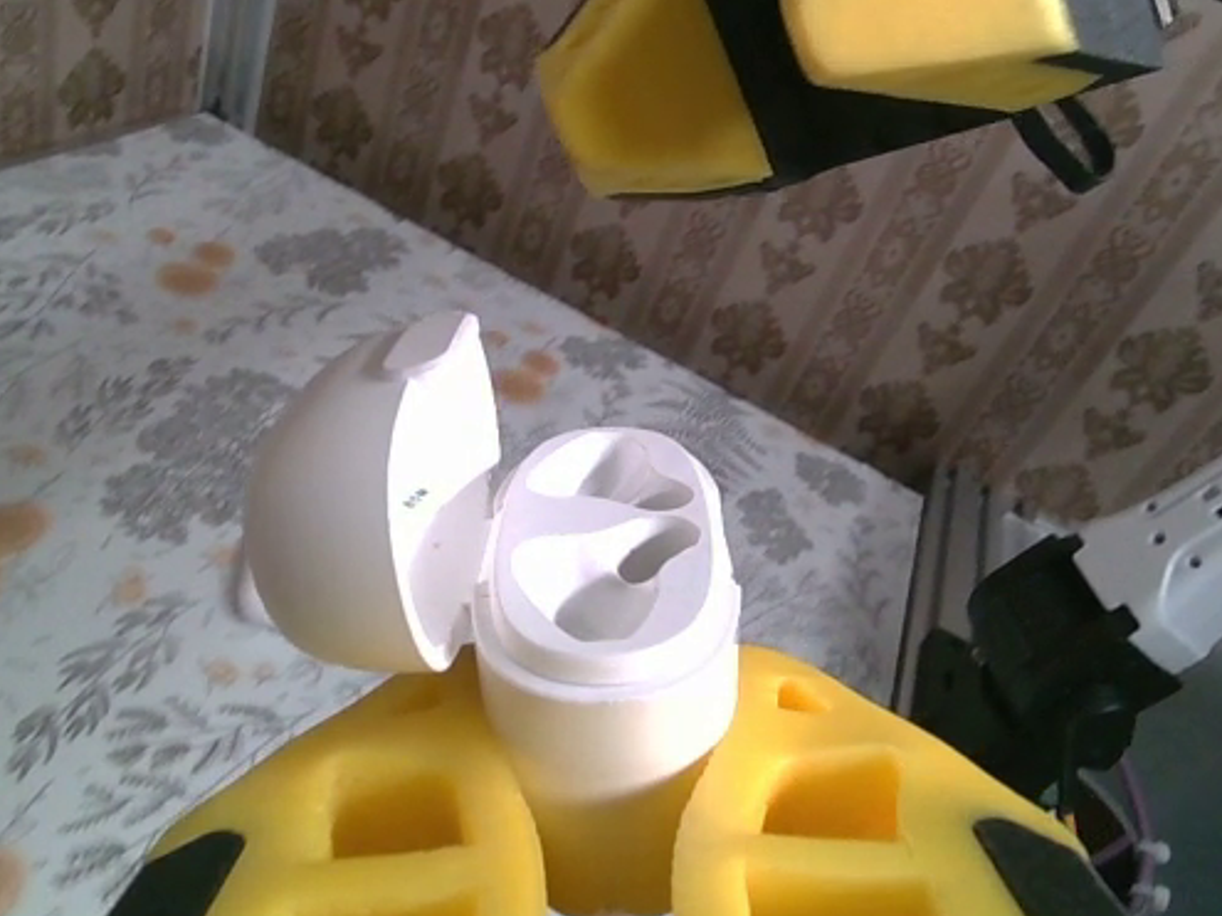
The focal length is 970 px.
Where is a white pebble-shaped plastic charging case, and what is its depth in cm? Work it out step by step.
Location: (588, 583)
Edges: (281, 416), (733, 699)
Size in the image = sqrt((733 - 281)**2 + (699 - 416)**2) = 533 px
Actual size ~ 4.0 cm
Distance from the camera = focal length * actual size / size in the image = 970 * 4.0 / 533 = 7.3 cm
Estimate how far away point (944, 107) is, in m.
0.21
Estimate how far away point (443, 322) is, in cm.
8.6
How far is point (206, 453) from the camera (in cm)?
54.1
